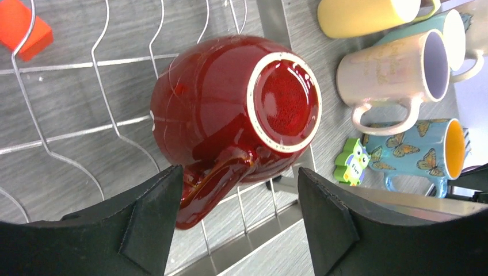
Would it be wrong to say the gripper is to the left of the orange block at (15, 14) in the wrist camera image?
Yes.
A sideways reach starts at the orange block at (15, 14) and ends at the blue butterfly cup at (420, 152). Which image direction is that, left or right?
Right.
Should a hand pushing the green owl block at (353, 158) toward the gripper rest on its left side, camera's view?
No.
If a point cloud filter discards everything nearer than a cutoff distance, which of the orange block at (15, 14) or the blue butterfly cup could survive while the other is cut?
The blue butterfly cup.
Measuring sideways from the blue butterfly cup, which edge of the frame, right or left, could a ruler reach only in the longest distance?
Left.
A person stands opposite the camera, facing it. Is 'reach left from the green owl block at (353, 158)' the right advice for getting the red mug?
No.
